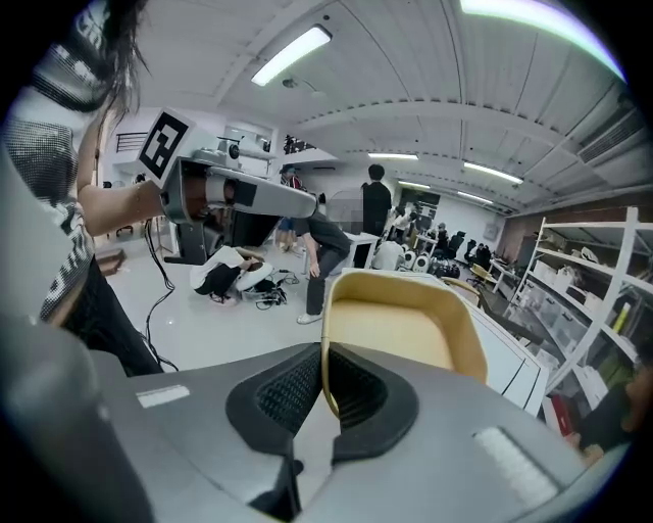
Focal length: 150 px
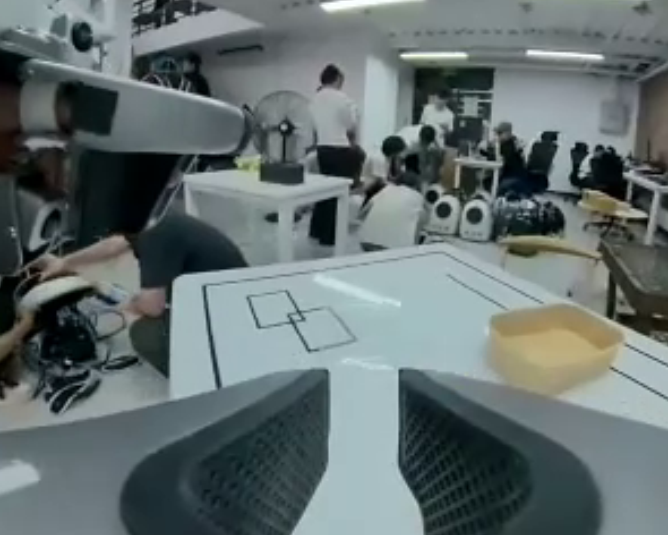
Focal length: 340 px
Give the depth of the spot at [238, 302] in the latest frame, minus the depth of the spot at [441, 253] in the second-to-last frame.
-316 cm
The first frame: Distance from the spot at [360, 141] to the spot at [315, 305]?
436 cm
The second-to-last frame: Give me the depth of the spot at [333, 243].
140 cm
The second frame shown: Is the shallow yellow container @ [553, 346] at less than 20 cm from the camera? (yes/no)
No
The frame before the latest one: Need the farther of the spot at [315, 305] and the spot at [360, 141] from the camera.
The spot at [360, 141]
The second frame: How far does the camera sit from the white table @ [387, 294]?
58 cm
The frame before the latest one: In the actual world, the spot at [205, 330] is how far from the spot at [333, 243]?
137 cm
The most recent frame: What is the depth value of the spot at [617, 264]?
108 cm
